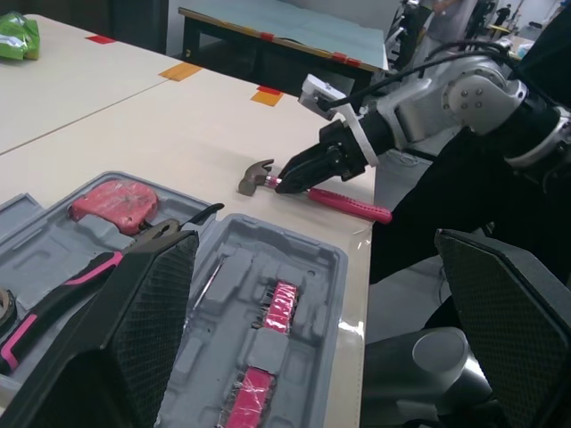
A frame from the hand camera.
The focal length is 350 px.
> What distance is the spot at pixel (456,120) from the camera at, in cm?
34.0
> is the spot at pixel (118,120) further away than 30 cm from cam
Yes
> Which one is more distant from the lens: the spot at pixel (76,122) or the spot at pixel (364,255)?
spot at pixel (76,122)
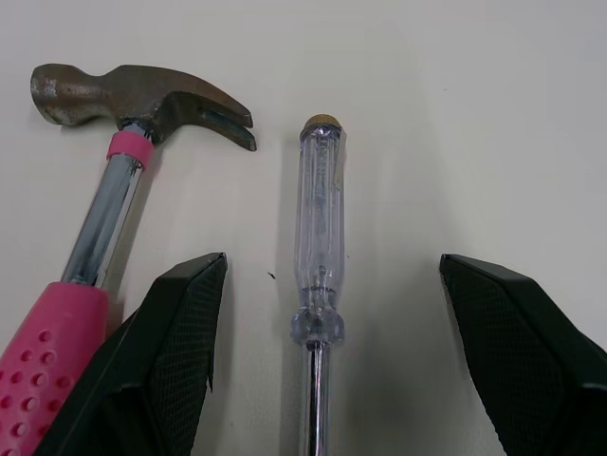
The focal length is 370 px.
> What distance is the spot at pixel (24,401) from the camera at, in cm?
7.5
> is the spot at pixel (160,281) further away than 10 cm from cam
No
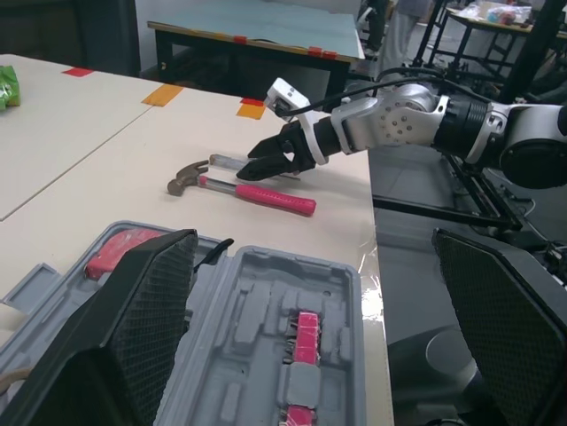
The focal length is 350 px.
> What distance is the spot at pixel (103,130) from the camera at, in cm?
52.2
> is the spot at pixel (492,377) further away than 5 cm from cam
Yes
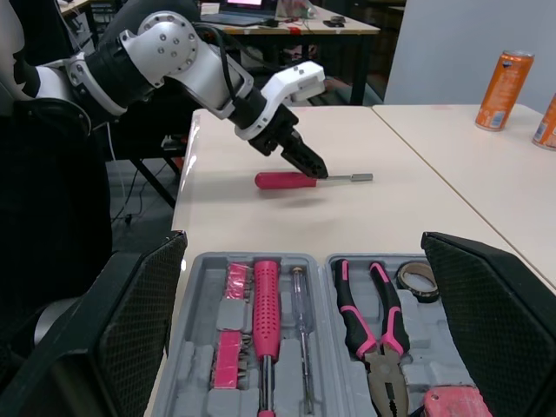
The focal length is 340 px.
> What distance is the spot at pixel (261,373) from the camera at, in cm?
24.4
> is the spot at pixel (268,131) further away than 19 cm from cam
Yes
